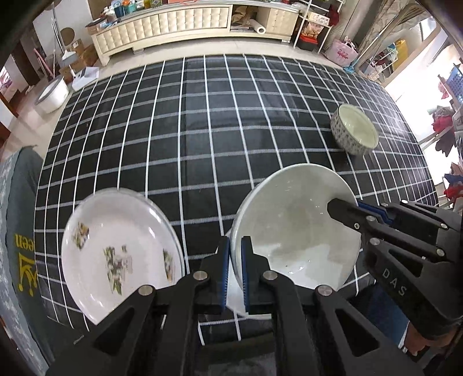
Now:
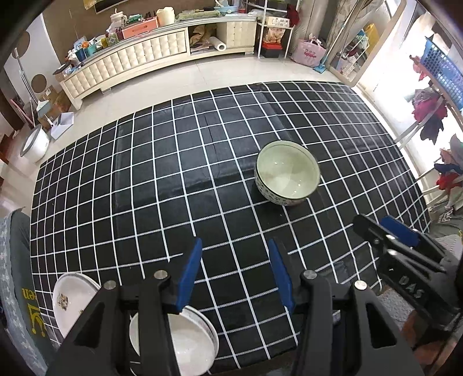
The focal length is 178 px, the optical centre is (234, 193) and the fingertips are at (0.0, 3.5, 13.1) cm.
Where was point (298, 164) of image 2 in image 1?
[359, 126]
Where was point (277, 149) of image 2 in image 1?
[346, 110]
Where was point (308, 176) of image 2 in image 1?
[367, 138]
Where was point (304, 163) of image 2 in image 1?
[364, 127]
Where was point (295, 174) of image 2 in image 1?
[355, 133]
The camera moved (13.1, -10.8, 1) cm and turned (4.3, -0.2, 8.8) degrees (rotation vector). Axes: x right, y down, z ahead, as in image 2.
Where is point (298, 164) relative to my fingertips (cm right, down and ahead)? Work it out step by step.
In image 1: (359, 126)
Lens distortion: too large to triangulate
Depth by eye ≈ 29.2 cm
Right of the camera ≈ 11.1 cm
Down from the camera ≈ -5.1 cm
Offset = (right, down, depth) - fingertips = (11.1, -5.1, 29.2) - (0.0, 3.5, 13.1) = (11.1, -8.6, 16.1) cm
Would the fingertips close on that exact spot? no
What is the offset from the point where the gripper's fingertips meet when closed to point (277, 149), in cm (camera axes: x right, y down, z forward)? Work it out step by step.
In image 1: (346, 110)
Lens distortion: too large to triangulate
Depth by eye ≈ 28.2 cm
Right of the camera ≈ 7.2 cm
Down from the camera ≈ -7.3 cm
Offset = (right, down, depth) - fingertips = (7.2, -7.3, 28.2) - (0.0, 3.5, 13.1) = (7.2, -10.8, 15.1) cm
Would the fingertips close on that exact spot? no
